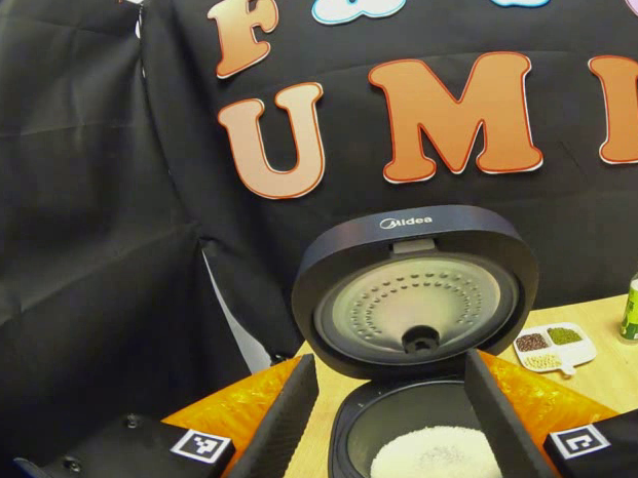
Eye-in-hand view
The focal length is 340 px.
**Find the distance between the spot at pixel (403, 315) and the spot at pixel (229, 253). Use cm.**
84.2 cm

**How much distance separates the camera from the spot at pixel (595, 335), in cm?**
46.3 cm

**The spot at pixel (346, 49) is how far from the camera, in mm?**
650 mm

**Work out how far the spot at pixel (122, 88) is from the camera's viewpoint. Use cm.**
77.6 cm

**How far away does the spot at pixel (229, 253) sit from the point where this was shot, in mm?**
1062 mm

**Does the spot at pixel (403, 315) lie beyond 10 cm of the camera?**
yes

